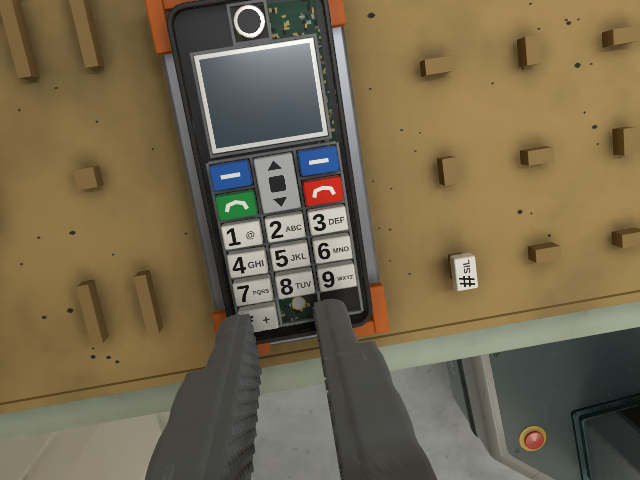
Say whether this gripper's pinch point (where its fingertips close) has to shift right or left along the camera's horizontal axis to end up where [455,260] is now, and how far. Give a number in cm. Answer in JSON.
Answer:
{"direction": "right", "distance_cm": 6.8}

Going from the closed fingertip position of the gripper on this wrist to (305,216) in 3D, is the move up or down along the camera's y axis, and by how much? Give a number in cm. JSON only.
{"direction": "up", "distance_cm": 4.5}

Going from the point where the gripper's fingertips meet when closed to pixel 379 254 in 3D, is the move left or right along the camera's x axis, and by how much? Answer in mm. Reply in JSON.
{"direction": "right", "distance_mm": 38}

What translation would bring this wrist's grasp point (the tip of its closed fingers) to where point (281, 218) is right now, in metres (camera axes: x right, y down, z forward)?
(-0.002, -0.044, -0.005)

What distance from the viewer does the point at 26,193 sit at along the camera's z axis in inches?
8.74

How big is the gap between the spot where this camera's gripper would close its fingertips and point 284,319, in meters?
0.01

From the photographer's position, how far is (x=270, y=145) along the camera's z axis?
0.20 meters

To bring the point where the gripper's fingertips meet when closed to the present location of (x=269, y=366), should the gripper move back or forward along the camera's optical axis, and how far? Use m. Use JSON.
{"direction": "forward", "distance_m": 0.040}

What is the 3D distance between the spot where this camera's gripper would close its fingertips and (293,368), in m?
0.05

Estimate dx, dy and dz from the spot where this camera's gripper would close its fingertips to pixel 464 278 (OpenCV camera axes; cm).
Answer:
(7.2, -2.0, 2.2)

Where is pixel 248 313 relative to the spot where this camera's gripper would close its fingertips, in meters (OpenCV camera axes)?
(-0.014, -0.009, 0.001)

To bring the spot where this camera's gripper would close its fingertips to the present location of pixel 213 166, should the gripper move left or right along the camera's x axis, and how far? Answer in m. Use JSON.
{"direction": "left", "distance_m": 0.026}

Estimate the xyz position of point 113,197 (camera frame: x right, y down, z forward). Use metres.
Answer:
(-0.085, -0.017, 0.225)

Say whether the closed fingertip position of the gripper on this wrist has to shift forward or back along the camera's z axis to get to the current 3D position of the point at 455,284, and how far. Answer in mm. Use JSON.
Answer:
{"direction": "forward", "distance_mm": 24}

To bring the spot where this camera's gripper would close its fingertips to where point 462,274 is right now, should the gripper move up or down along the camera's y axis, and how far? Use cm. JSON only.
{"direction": "up", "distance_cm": 2.2}

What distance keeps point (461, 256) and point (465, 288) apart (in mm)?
13

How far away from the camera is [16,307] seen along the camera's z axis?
0.23 metres

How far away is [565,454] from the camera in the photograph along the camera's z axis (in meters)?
0.96

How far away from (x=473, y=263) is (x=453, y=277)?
0.034 feet
